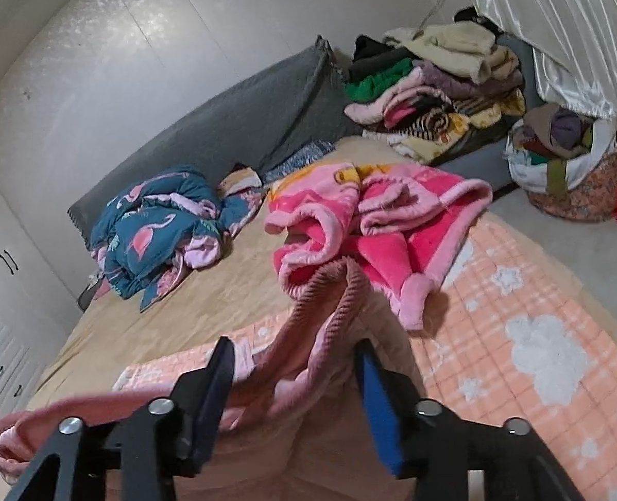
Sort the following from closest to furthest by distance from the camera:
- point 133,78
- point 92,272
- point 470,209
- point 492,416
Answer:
1. point 492,416
2. point 470,209
3. point 133,78
4. point 92,272

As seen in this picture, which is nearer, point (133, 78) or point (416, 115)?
point (416, 115)

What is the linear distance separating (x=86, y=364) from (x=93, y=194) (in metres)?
1.482

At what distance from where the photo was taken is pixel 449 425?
64 mm

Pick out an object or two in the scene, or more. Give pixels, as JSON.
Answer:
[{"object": "shiny curtain", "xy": [579, 33]}]

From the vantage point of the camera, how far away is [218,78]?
1.830 meters

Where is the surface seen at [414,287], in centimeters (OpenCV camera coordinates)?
(15.6, 5.3, 44.2)

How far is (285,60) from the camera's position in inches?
69.34

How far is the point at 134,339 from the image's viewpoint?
929 millimetres

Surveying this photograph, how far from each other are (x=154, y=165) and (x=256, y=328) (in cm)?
166.7

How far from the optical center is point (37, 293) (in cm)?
201.6

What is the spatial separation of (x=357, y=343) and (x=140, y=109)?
2354mm

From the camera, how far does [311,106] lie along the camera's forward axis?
1.756 m

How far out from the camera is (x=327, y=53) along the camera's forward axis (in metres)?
1.665

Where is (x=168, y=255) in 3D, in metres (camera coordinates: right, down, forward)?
(-0.535, 0.015, 1.130)

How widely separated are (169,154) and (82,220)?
0.901m

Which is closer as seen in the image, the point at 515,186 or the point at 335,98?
the point at 515,186

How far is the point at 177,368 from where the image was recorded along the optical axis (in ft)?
2.168
